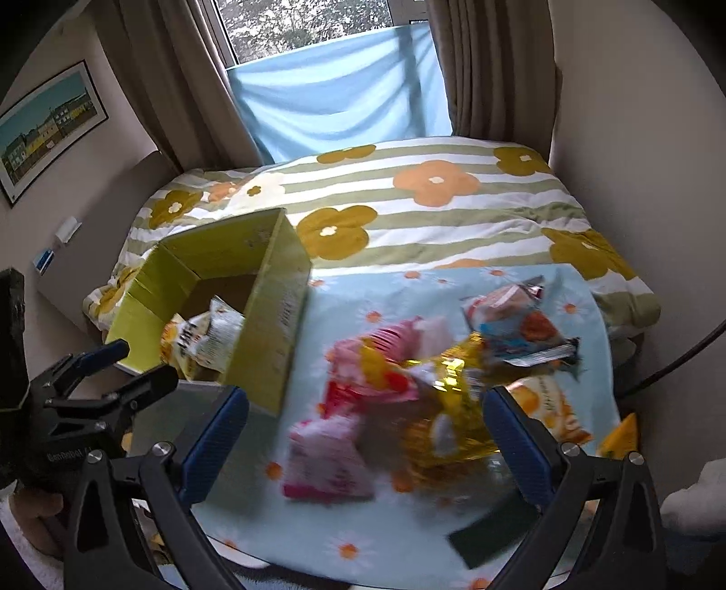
what is distance of the point @ <517, 323> to the camera
I need it in inches. Digits only.
Answer:
10.1
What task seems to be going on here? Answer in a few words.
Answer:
Sorting packets into a box
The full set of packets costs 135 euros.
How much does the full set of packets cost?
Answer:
The full set of packets costs 135 euros.
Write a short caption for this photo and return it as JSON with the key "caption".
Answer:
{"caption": "A gripper above a table of colourful packets in a bedroom"}
the depth at the dark flat card @ <494, 530> in inches? Digits only.
Answer:
7.6
dist the dark flat card @ <494, 530> to the point @ <517, 323> in inches? Digits only.
Answer:
8.7
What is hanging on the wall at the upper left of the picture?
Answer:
It is a framed picture showing a row of buildings.
